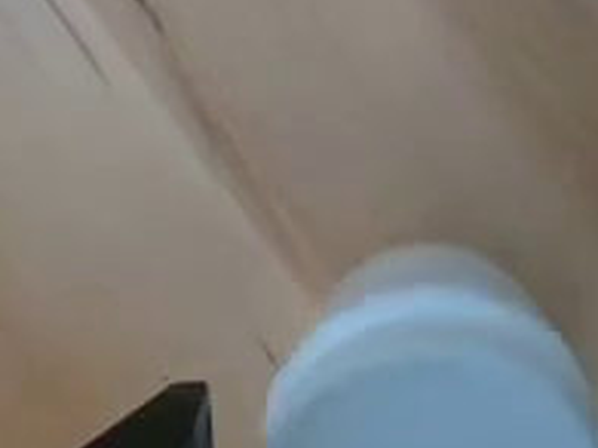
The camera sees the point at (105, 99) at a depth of 17 cm.
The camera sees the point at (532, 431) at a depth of 10 cm.
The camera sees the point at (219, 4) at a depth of 17 cm.
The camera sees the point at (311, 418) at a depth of 11 cm.
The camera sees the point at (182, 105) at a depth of 17 cm.
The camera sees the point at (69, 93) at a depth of 17 cm.
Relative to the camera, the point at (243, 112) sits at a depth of 17 cm.
